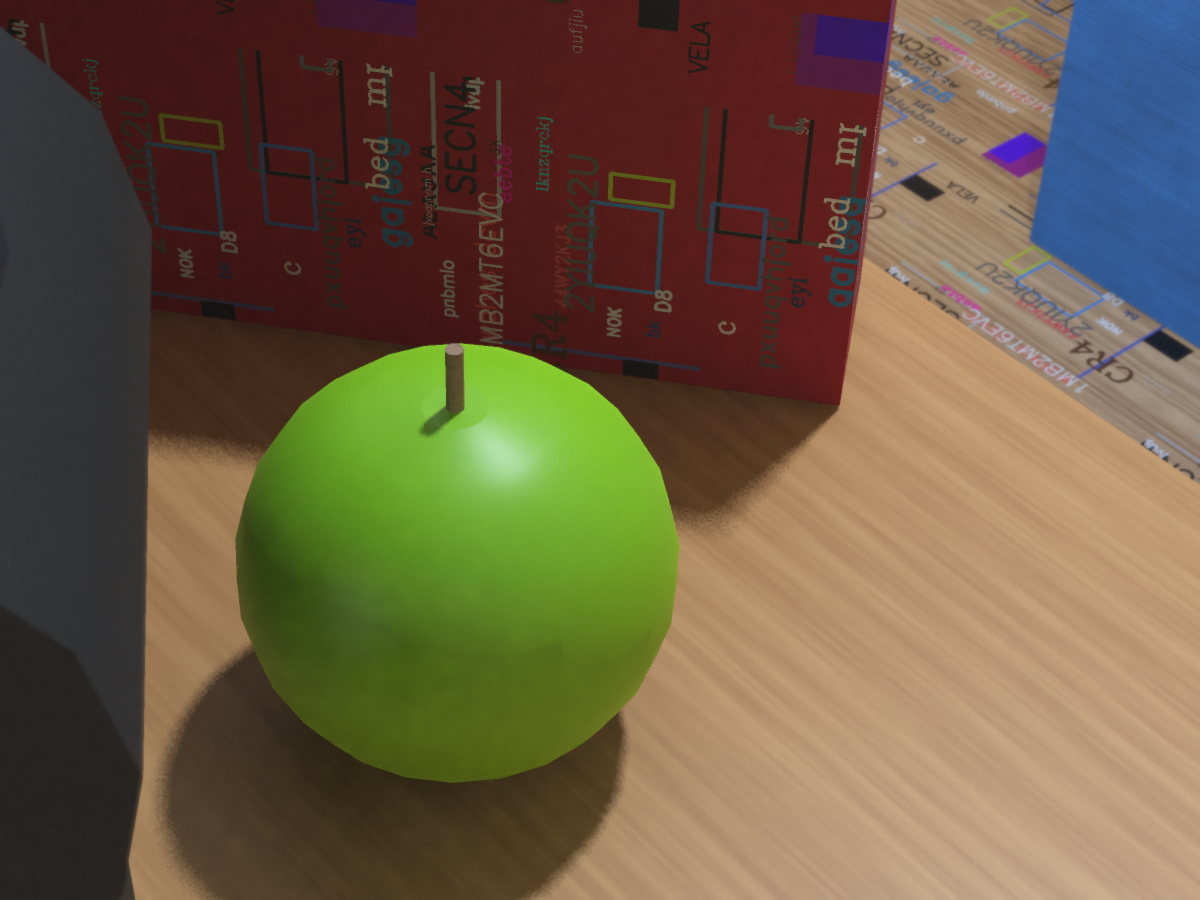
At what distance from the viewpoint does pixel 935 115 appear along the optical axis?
213.8cm

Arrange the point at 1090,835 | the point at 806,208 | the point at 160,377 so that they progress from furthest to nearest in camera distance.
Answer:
the point at 160,377 > the point at 806,208 > the point at 1090,835

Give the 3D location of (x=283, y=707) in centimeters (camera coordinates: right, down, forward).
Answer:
(-4.8, 3.9, 34.8)

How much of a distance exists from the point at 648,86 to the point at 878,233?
1.653m

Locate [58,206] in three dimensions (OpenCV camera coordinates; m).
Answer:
(-0.041, -0.018, 0.173)

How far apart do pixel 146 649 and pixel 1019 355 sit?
1581 millimetres

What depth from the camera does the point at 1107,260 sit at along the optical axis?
192.5 cm

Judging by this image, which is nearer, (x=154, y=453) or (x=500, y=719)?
(x=500, y=719)

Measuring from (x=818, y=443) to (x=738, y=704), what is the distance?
6.3 centimetres

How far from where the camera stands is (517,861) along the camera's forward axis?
0.327 meters

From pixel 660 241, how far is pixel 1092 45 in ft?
5.013

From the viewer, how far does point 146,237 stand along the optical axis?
0.193 m

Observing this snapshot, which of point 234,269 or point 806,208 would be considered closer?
point 806,208

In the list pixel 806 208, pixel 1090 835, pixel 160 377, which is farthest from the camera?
pixel 160 377

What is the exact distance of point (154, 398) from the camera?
0.400 metres

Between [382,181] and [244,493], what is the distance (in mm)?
58

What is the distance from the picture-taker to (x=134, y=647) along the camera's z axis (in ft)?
0.515

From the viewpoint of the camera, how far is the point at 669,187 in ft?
1.242

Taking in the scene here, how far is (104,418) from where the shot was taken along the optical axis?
0.539ft

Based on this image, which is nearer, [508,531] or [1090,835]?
[508,531]

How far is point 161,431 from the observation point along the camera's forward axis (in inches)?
15.50

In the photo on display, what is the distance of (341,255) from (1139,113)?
4.994 feet

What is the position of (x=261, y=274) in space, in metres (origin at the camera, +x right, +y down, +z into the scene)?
(-0.060, -0.031, 0.407)
